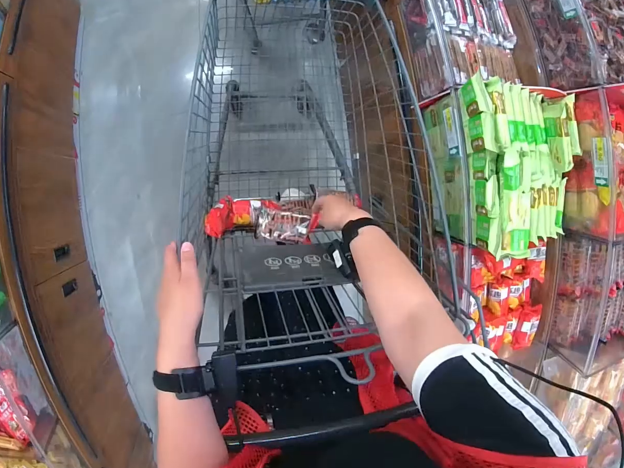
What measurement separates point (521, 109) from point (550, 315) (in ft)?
1.694

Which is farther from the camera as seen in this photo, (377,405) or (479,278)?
(479,278)

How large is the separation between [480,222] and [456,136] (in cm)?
16.7

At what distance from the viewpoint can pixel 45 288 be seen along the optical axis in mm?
709

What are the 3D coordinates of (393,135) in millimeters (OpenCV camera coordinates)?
(234, -282, 854)

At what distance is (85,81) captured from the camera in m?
1.001

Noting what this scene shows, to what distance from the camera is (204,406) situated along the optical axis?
12.25 inches

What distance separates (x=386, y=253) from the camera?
415 millimetres

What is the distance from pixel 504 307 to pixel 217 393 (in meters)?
0.674

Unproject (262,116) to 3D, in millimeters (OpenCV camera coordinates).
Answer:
(-205, -504, 1276)

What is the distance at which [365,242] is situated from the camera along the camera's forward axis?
17.85 inches

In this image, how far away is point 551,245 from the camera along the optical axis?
614 millimetres

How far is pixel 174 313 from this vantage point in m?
0.331

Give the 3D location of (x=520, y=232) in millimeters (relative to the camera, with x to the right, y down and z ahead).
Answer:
(403, -6, 515)

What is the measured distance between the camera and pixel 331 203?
55.5cm

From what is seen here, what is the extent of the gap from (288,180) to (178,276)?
1.137 metres

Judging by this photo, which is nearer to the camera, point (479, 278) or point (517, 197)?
point (517, 197)

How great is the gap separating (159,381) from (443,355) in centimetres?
30.9

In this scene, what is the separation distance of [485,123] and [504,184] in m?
0.109

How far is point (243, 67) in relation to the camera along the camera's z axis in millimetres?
1225
